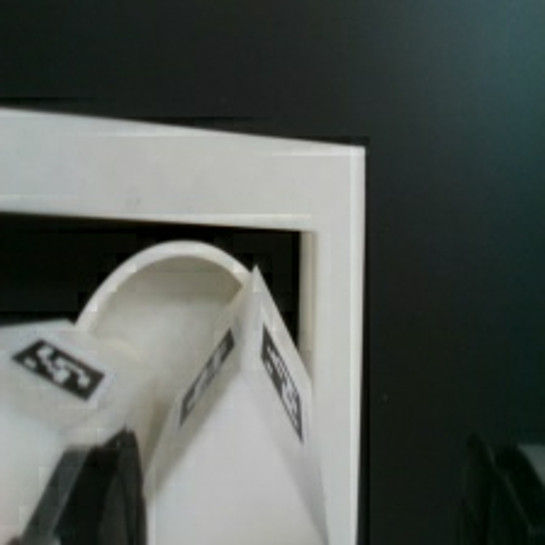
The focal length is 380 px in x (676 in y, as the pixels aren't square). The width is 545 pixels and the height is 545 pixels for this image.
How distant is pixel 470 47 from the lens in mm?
193

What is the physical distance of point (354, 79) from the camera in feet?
0.60

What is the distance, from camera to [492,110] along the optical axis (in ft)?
0.64

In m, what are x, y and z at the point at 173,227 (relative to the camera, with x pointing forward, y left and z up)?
(0.168, 0.045, 0.010)

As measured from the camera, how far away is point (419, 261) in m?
0.19

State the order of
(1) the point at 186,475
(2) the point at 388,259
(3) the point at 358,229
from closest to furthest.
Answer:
(1) the point at 186,475, (3) the point at 358,229, (2) the point at 388,259

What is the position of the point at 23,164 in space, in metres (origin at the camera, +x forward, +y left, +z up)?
(0.132, 0.086, 0.020)

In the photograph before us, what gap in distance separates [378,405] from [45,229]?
15.7 centimetres

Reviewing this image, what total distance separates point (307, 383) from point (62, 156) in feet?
0.33

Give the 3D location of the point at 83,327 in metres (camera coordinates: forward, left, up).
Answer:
(0.134, 0.067, -0.012)

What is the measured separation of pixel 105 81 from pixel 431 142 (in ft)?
0.50

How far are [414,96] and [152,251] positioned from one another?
130 mm

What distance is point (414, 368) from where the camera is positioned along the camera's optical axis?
0.19m

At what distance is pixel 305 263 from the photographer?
0.545 ft

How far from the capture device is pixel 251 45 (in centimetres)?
17.4

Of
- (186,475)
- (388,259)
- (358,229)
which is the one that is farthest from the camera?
(388,259)

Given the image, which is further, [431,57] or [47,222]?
[431,57]

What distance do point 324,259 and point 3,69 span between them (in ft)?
0.45

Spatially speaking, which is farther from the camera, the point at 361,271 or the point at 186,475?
the point at 361,271

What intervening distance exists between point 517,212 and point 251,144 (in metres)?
0.15

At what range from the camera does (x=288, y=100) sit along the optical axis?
0.584ft

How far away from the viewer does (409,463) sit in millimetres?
194

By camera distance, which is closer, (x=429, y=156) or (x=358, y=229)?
(x=358, y=229)
